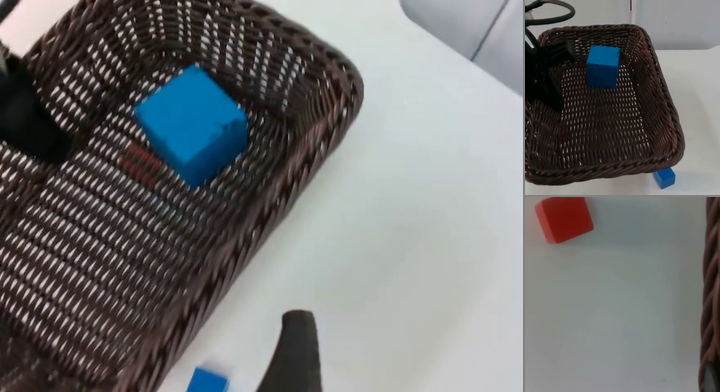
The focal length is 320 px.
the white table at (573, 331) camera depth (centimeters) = 26
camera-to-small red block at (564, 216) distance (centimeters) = 22
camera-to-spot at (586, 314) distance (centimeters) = 26
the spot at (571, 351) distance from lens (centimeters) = 26
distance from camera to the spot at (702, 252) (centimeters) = 30
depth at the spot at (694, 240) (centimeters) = 30
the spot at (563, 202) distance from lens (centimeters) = 22
